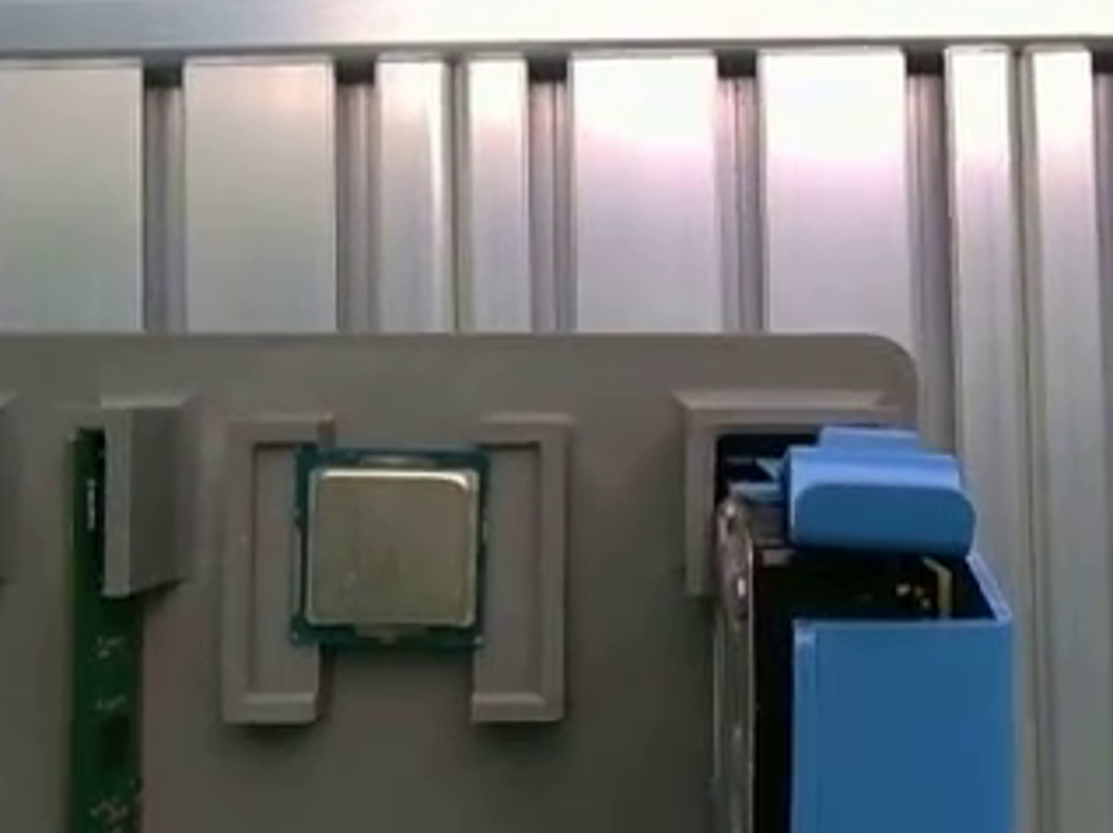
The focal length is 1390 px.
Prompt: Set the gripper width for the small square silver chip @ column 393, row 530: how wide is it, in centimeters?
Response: Around 3.3 centimeters.

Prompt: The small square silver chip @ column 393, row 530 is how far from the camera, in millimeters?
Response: Around 263 millimeters.

